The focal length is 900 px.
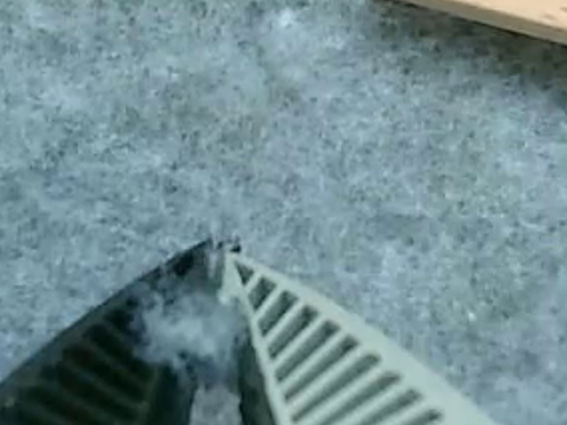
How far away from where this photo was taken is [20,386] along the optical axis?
0.329 ft

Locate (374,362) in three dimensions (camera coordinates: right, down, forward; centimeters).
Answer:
(1.0, 1.7, 10.2)

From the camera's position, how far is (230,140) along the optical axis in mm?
133

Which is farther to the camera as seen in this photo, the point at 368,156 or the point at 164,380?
the point at 368,156

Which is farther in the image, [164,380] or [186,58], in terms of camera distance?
[186,58]

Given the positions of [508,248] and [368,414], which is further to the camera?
[508,248]

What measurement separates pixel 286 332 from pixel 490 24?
5.7cm

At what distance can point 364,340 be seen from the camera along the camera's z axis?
0.104 meters

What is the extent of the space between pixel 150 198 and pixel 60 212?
0.014 meters

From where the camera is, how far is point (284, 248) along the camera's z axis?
13.3 cm

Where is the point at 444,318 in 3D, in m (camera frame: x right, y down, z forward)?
(0.023, 0.015, 0.133)

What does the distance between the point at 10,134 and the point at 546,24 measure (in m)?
0.079

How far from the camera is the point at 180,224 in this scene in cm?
13.3

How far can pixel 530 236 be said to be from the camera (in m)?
0.132

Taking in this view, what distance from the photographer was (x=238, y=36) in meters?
0.133

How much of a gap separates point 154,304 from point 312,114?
0.038m

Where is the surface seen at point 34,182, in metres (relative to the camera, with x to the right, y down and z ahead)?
(-0.037, -0.004, 0.134)

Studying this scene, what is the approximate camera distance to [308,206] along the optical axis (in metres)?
0.133

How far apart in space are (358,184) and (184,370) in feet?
0.126

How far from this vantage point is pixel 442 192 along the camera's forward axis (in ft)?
0.434
